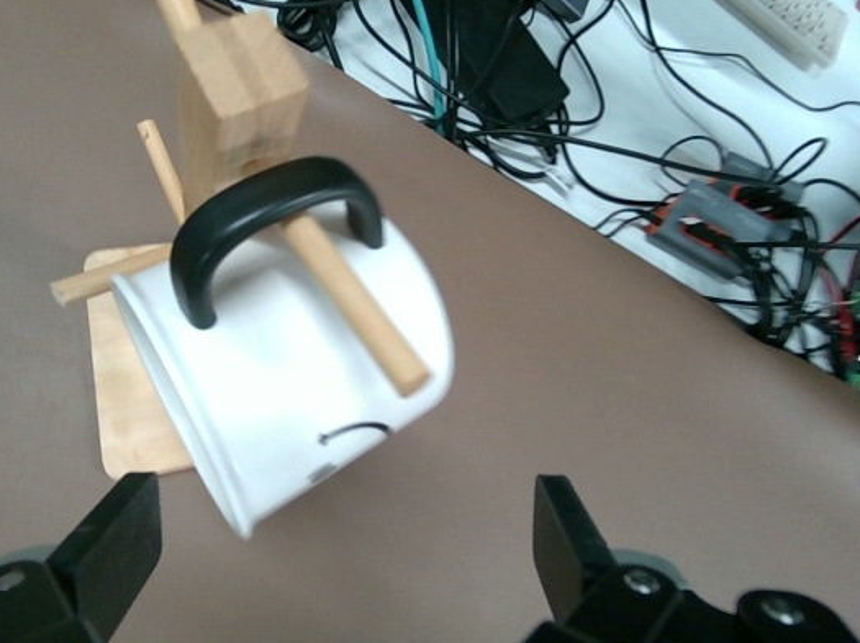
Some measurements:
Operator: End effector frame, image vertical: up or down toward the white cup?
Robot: Up
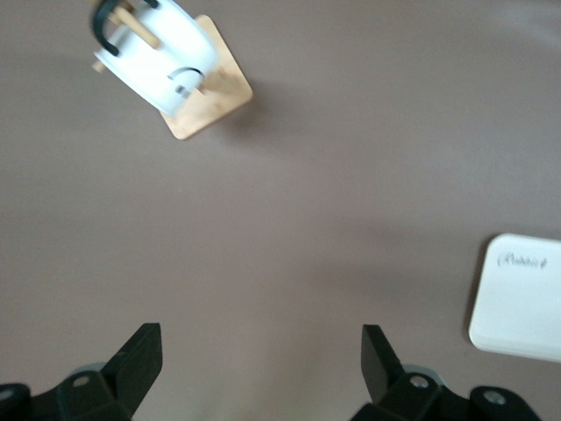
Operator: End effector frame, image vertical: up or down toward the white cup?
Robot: Up
